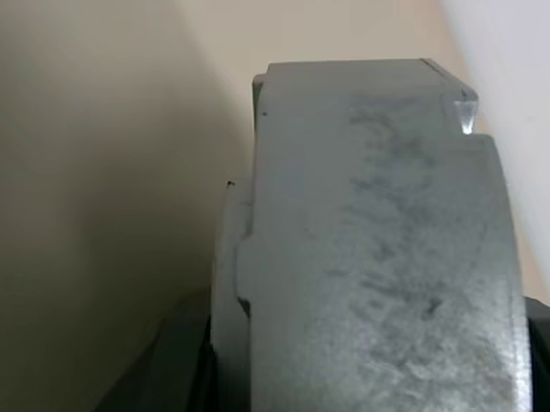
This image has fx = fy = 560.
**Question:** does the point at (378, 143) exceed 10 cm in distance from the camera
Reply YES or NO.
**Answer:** NO.

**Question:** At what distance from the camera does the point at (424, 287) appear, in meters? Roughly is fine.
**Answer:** About 0.06 m.

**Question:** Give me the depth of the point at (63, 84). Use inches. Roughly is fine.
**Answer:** It's about 4 in away.

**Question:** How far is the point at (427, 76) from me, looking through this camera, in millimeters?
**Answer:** Roughly 79 mm.

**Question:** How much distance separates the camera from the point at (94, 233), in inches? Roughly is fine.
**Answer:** 4 in, roughly.

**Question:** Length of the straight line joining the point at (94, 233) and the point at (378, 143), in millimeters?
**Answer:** Around 50 mm, point to point.

